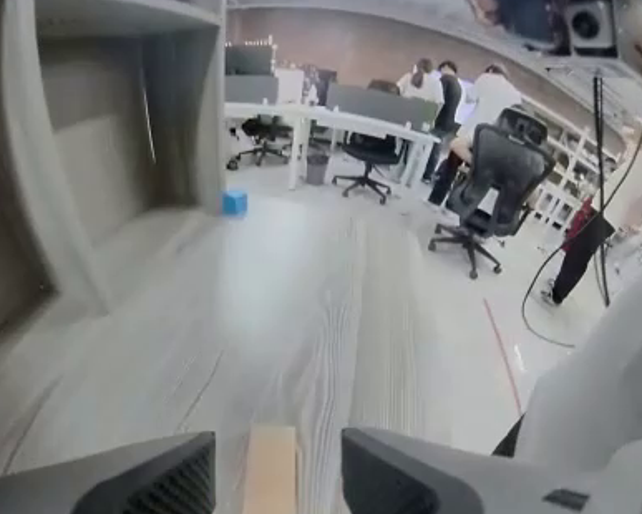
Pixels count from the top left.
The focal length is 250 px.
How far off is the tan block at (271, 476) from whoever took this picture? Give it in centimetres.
About 11.1 centimetres from the camera.

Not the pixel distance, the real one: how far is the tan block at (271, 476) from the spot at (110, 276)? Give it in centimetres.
Around 25.6 centimetres.

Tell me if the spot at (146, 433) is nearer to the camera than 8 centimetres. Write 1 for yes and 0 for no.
0

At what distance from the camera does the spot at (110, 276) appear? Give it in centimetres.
The depth is 21.3 centimetres.

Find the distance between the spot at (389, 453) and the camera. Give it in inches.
Looks like 2.9 inches.

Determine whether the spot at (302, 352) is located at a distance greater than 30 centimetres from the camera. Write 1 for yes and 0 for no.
0

